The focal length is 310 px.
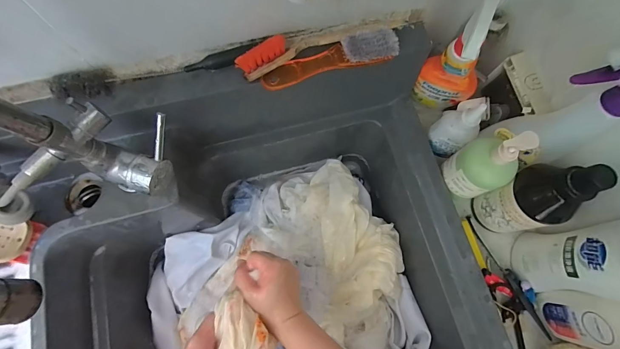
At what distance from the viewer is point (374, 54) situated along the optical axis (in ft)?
1.322

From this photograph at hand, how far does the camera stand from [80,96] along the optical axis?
0.382 meters

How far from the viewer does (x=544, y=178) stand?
0.402m

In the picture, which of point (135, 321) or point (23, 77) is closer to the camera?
point (23, 77)

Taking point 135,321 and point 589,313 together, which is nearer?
point 589,313

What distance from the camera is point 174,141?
0.453m

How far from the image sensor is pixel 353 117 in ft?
1.813

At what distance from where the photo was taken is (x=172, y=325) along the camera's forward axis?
537 mm

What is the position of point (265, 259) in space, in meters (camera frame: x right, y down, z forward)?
(-0.064, 0.120, 0.435)

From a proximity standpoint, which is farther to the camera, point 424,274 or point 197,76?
point 424,274

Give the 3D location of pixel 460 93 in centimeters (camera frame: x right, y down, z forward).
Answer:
(24.1, -12.9, 49.3)

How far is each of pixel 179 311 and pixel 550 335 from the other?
601 millimetres

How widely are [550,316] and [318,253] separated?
37.2 centimetres

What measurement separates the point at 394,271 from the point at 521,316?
0.208 m

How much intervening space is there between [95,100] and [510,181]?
57.1cm

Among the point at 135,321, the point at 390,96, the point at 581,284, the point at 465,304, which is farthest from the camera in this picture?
the point at 135,321

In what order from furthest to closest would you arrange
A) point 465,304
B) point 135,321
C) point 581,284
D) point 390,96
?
point 135,321 > point 390,96 > point 465,304 > point 581,284

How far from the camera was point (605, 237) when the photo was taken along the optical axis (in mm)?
365

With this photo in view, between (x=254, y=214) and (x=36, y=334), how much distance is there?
34.1cm

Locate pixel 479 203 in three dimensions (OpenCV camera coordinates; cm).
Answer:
(28.2, 4.8, 51.1)

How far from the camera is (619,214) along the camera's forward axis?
403 mm

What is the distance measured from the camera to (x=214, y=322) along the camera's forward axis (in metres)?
0.399

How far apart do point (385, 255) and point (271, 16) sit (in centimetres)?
40.7
